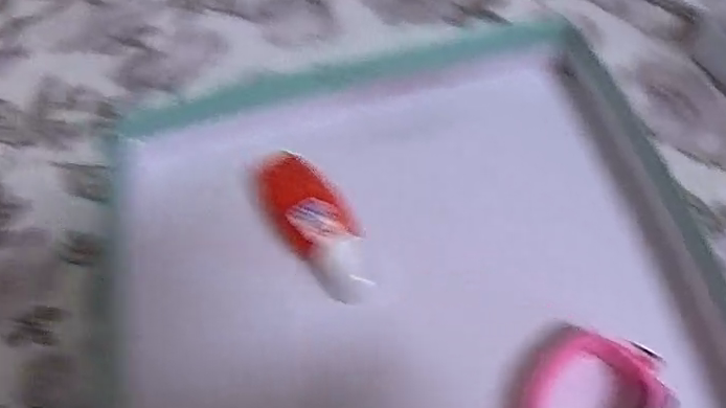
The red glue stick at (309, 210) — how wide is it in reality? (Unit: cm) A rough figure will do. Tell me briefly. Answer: Just about 3 cm.
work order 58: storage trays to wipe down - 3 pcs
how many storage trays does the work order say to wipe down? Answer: 3 pcs
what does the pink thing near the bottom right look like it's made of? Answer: it looks like it's made of plastic or rubber.
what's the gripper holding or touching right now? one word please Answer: nothing
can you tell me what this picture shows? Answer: a blurry view of a white tray with a teal rim on a floral-patterned surface, holding a small red and white item and a pink loop-shaped thing.
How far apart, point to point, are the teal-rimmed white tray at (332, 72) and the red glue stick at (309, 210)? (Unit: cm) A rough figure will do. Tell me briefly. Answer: About 8 cm apart.
